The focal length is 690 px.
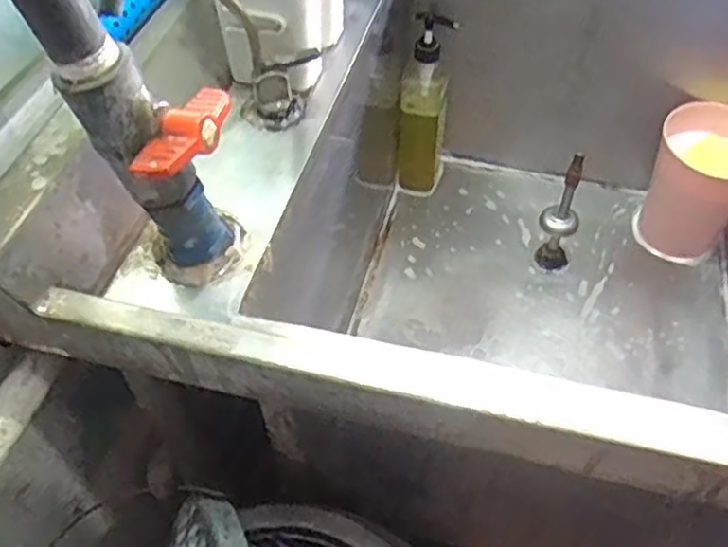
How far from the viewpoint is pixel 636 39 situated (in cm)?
102.4

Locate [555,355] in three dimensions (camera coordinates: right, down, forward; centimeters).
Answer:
(26.9, 11.4, 95.2)

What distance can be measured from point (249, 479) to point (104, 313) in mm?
665

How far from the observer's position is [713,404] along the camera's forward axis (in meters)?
0.921

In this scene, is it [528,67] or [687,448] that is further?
[528,67]

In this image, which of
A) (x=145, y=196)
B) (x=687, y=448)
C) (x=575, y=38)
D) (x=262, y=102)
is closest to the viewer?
(x=687, y=448)

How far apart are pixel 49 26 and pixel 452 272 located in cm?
74.2

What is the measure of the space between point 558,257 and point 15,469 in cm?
75.8

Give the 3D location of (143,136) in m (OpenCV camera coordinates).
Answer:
(-0.129, -0.080, 0.409)

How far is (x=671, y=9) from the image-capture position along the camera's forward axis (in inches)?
37.10

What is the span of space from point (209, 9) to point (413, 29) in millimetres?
401

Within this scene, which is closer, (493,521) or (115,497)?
(493,521)

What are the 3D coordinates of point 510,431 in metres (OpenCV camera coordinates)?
(0.089, 0.095, 0.411)

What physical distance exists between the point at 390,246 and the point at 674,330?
0.433m

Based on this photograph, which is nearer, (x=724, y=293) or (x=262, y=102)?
(x=262, y=102)

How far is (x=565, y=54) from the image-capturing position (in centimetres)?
109.4

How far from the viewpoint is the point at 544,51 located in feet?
3.588

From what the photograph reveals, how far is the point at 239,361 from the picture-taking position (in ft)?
1.423

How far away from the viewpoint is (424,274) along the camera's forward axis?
1030 mm

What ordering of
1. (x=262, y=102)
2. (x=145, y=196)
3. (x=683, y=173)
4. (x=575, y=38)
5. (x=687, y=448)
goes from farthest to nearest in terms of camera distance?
(x=575, y=38) > (x=683, y=173) > (x=262, y=102) > (x=145, y=196) > (x=687, y=448)

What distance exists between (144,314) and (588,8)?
0.831 meters

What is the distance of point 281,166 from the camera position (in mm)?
583

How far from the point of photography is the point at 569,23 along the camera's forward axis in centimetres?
103.3
